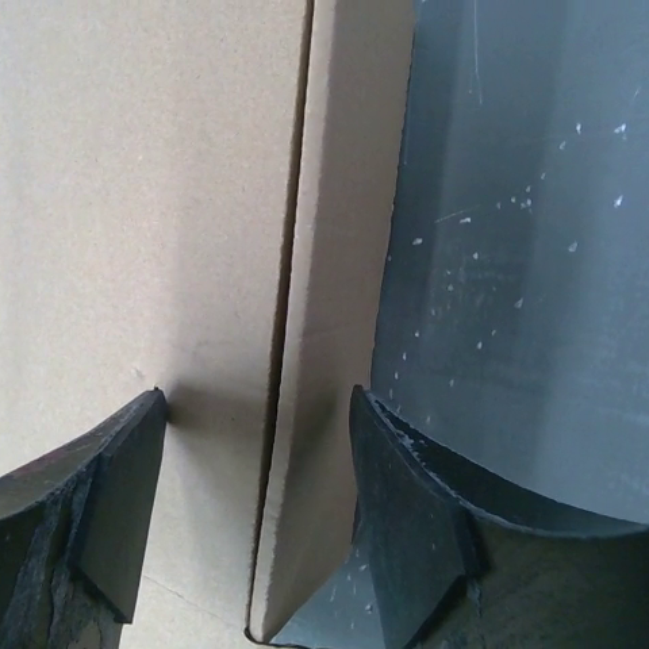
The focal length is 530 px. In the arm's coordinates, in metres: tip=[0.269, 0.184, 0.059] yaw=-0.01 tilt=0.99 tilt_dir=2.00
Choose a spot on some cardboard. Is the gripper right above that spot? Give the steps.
Cardboard: pixel (99, 215)
Going straight down, the gripper lands at: (258, 400)
Error right in the picture ≈ -0.051 m
Error up in the picture ≈ 0.054 m
Picture right, in the arm's axes = (cos(yaw), sin(yaw)) = (cos(-0.01), sin(-0.01)) = (1.000, -0.010)
Picture up, in the arm's axes = (-sin(yaw), cos(yaw)) = (0.010, 1.000)
Move = error right × picture right + error up × picture up = -0.051 × (1.000, -0.010) + 0.054 × (0.010, 1.000) = (-0.050, 0.055) m
Target = tip + move = (0.269, 0.184) + (-0.050, 0.055) = (0.219, 0.239) m
Distance to move = √((-0.050)² + 0.055²) = 0.074 m
Lined up (within 0.02 m)? 0.074 ≥ 0.02, so no
